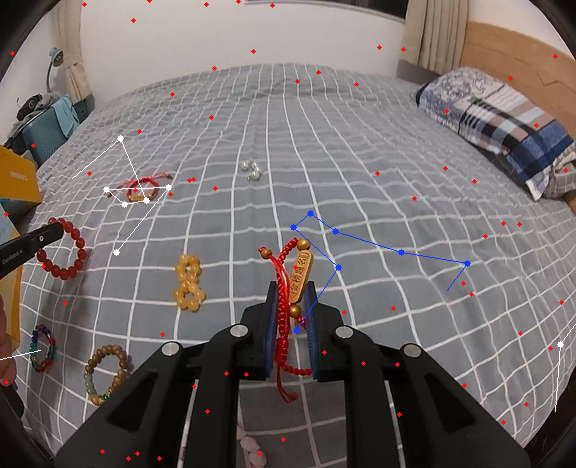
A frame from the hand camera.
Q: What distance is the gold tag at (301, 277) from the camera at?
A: 11.4 cm
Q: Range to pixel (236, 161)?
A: 32.2 cm
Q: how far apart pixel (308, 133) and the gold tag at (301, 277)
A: 39.1 cm
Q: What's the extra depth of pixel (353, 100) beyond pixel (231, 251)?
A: 44.1 cm
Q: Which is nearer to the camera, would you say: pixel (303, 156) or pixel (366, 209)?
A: pixel (366, 209)
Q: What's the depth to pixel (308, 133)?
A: 42.8 cm
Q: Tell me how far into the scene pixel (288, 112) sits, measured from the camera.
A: 54.0 cm
